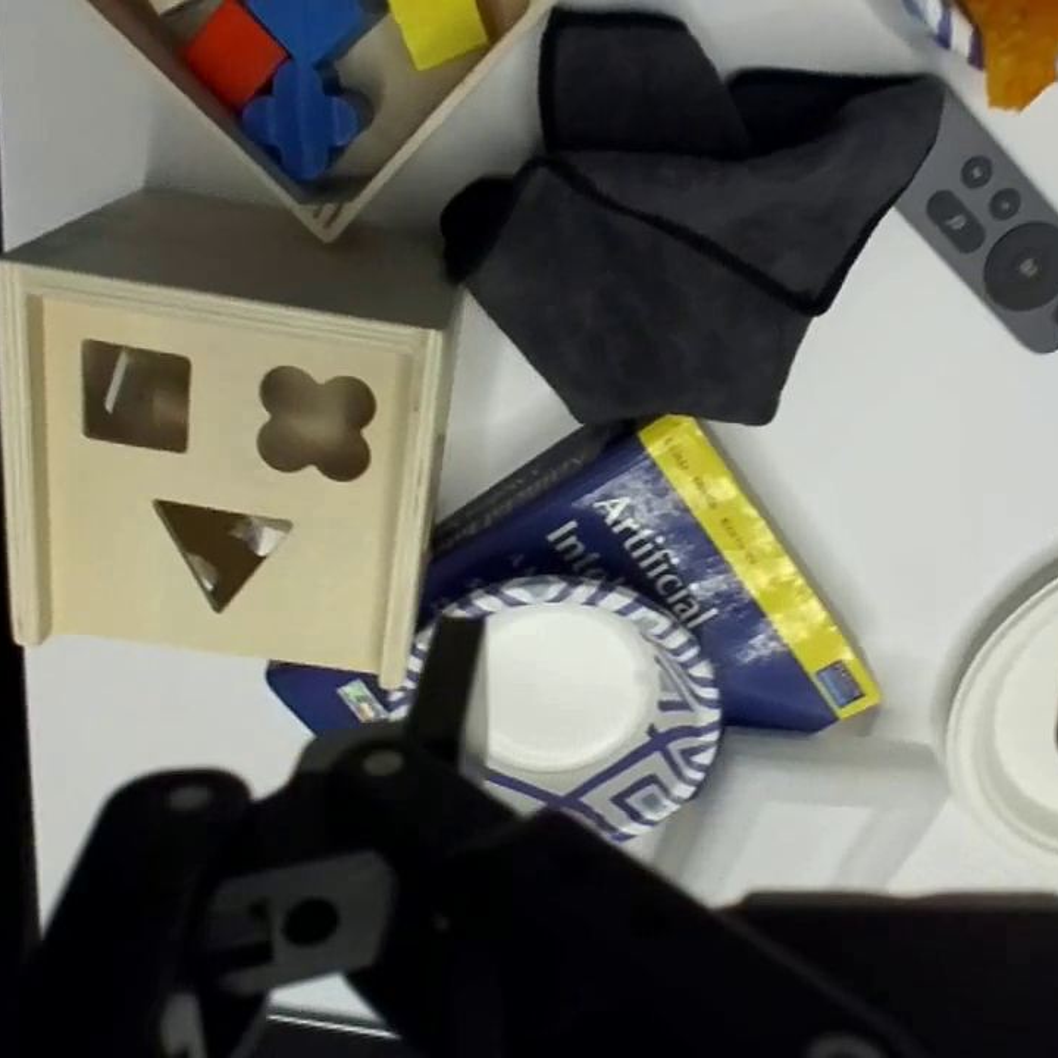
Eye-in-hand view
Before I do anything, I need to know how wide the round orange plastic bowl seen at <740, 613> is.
I can't find the round orange plastic bowl in this picture.
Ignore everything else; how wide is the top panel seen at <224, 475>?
129 mm.
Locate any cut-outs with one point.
<137, 398>
